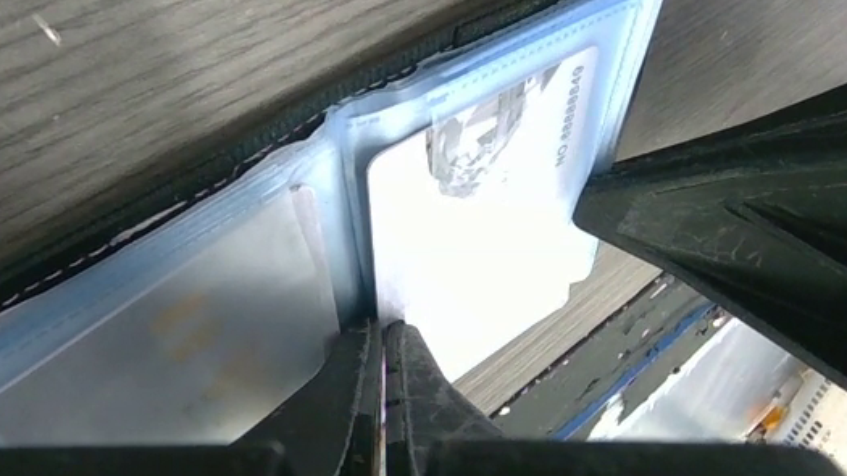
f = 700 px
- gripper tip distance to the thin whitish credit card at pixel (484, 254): 3.0 cm.
